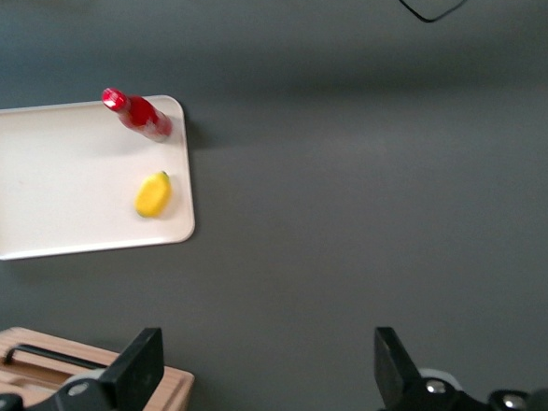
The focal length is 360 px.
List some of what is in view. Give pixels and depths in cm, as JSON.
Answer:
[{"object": "coke bottle", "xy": [137, 115], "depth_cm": 53.6}, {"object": "yellow fruit", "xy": [154, 195], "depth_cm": 63.8}, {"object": "wooden drawer cabinet", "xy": [174, 395], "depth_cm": 55.9}, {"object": "cream-white tray", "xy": [59, 182], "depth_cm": 66.5}]

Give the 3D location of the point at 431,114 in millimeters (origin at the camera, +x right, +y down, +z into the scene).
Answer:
(302, -174, 677)

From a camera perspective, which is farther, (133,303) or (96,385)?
(133,303)

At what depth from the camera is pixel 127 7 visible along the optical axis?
2.214ft

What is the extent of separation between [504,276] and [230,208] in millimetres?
542

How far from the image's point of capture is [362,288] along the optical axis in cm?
66.8

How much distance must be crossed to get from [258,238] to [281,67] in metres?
0.322

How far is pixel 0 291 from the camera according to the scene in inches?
26.01

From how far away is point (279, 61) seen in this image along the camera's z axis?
0.676 m

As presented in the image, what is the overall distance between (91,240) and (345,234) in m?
0.466

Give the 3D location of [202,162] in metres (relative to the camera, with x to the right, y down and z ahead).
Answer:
(-0.132, -0.078, 0.670)

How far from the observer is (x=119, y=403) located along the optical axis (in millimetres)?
106

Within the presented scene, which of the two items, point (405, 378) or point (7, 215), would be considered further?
point (7, 215)

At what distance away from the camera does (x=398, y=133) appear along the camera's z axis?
0.675m

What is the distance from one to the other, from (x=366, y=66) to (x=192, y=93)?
1.083 ft

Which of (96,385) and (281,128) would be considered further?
(281,128)

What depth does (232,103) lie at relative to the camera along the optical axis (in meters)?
0.673

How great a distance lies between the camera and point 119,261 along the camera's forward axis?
0.664m
